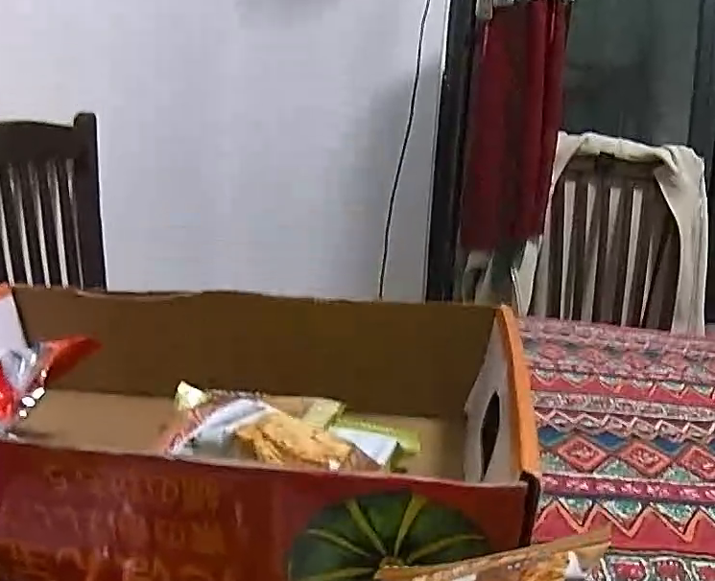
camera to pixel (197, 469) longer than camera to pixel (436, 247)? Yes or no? No.
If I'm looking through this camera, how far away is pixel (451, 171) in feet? 6.1 ft.
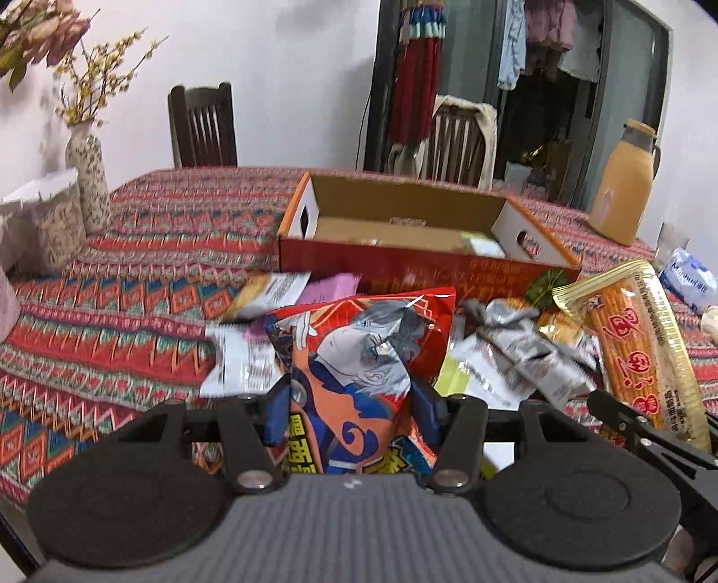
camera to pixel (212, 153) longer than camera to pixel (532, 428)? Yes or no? Yes.
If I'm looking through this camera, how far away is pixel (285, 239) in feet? 1.0 ft.
